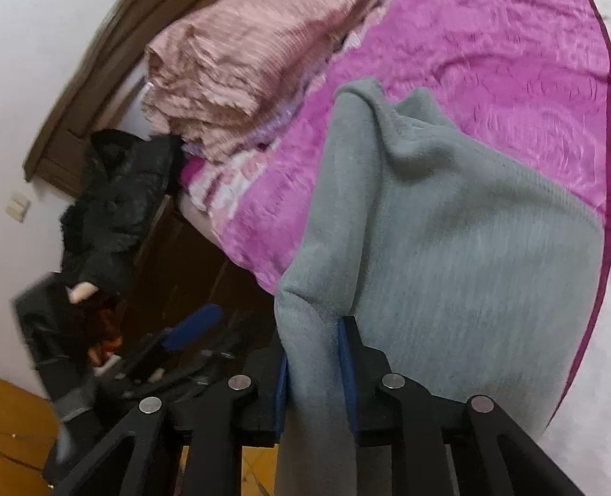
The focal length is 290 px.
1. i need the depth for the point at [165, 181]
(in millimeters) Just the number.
615
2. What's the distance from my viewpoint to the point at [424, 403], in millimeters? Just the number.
65
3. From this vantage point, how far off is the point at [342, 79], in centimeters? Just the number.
36.9
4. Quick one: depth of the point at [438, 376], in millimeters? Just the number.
111
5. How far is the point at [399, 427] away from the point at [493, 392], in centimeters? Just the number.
7.3
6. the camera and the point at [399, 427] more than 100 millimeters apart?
no
